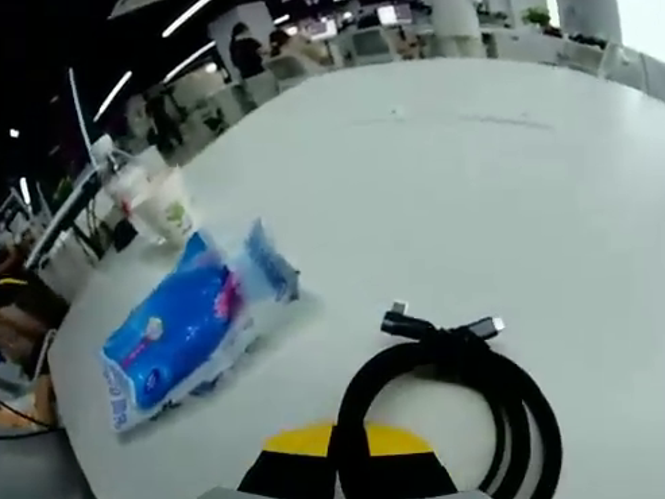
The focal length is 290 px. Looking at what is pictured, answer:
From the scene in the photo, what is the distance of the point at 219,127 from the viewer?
12.291 ft

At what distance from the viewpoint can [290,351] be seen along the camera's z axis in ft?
0.552

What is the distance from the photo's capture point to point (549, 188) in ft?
0.638

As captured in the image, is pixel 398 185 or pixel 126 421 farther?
pixel 398 185

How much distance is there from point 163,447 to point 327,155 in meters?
0.350

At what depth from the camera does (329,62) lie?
2525 mm

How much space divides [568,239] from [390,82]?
0.555 m

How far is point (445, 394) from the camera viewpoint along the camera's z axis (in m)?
0.119

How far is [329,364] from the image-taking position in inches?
6.01

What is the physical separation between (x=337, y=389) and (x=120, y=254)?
18.82 inches

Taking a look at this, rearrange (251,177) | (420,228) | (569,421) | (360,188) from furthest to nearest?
(251,177)
(360,188)
(420,228)
(569,421)

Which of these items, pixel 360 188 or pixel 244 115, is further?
pixel 244 115

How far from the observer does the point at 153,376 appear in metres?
0.166

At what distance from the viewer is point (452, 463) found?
9.4cm

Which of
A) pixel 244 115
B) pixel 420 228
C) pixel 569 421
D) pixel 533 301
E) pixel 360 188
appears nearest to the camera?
pixel 569 421

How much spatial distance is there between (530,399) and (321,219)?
21.1 cm

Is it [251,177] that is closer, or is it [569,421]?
[569,421]

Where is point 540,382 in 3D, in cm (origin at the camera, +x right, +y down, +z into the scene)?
(10.5, 6.3, 10.4)

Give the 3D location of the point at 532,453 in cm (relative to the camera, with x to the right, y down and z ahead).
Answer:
(9.2, 9.0, 8.0)

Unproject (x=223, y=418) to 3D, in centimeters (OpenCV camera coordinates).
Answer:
(-7.0, 10.4, 14.6)

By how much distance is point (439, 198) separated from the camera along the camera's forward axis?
22.5 cm

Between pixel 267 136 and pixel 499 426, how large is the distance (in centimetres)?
55.0

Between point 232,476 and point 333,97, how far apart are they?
0.672m
